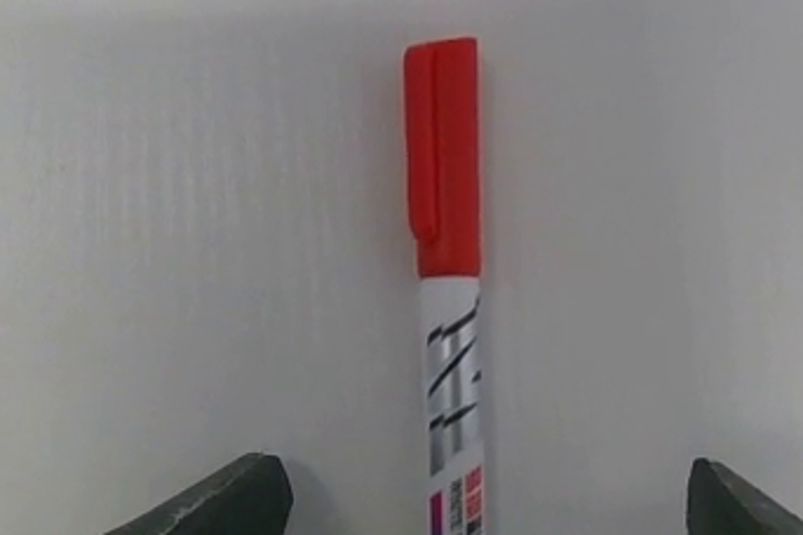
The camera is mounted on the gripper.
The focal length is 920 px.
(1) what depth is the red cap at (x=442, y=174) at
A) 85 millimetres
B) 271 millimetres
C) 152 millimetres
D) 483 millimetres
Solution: C)
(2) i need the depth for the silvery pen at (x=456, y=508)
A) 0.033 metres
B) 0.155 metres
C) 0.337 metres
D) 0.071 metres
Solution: B)
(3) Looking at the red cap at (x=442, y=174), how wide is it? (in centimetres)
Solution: 1.2 centimetres
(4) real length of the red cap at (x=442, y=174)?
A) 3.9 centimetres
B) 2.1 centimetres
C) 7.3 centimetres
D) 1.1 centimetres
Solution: A)
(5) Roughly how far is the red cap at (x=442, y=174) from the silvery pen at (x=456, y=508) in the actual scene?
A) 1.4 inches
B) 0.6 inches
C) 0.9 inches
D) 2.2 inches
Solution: D)
